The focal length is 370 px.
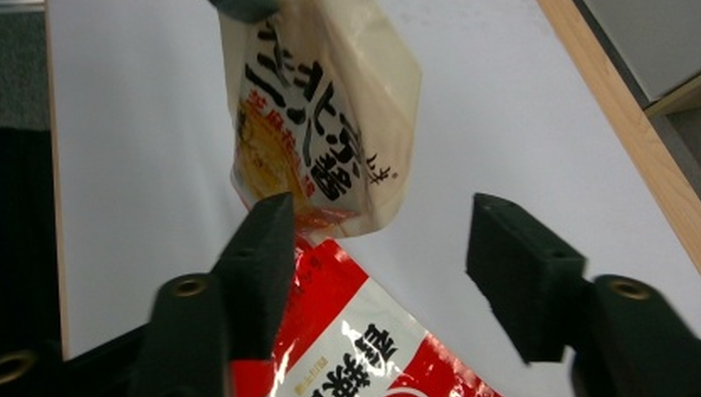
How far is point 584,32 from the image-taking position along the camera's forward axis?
46.3cm

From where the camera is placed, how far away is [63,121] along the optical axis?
268mm

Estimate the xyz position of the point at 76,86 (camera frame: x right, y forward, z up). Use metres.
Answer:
(-0.213, 0.281, 0.087)

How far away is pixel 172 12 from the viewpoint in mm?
324

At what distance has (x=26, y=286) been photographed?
12.58 inches

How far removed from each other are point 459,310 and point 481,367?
4.1 centimetres

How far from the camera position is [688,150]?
128.1cm

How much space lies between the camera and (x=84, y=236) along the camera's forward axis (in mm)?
242

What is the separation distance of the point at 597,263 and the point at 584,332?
299 millimetres

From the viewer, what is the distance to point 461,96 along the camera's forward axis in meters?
0.355

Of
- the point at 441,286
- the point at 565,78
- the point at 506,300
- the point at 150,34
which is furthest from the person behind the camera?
the point at 565,78

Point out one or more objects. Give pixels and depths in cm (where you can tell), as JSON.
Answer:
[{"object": "pouch", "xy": [323, 121]}, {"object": "red packet", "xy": [348, 349], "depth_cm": 23.9}]

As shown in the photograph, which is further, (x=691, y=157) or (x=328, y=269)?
(x=691, y=157)

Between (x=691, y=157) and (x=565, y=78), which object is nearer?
(x=565, y=78)

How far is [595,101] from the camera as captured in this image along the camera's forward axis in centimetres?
39.0

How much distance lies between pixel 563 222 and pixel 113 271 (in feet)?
1.169

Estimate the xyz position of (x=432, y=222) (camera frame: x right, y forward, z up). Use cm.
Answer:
(6.7, 29.7, -2.0)

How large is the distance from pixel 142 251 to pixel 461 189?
0.250m
